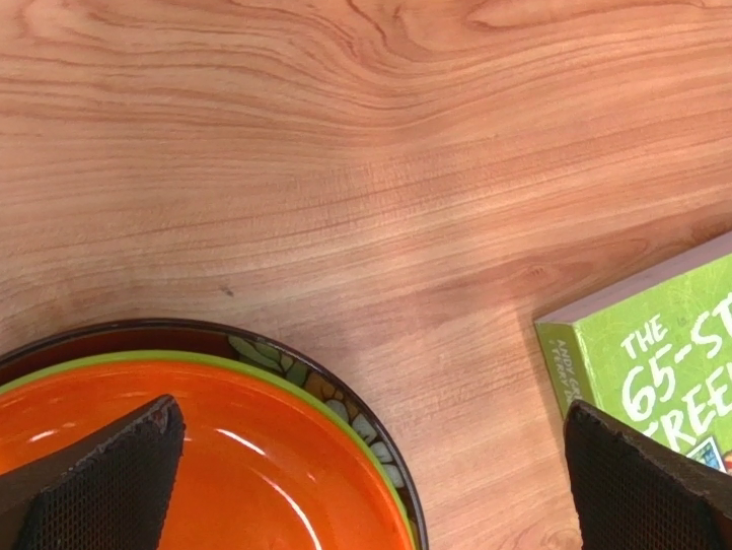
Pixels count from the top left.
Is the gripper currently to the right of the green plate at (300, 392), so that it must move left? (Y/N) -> Y
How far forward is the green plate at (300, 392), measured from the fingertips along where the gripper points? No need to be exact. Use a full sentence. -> Ignoring sideways offset, the green plate at (300, 392) is ahead of the fingertips along the gripper's pointing direction by 2 centimeters.
